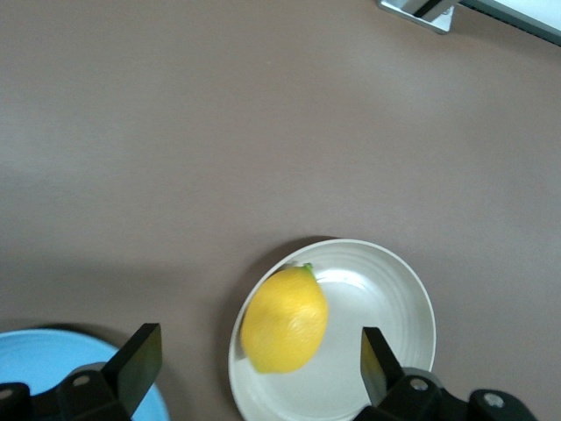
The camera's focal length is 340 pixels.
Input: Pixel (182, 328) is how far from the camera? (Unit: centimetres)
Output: 28.8
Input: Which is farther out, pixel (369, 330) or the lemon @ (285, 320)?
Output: lemon @ (285, 320)
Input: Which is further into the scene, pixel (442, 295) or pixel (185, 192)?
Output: pixel (442, 295)
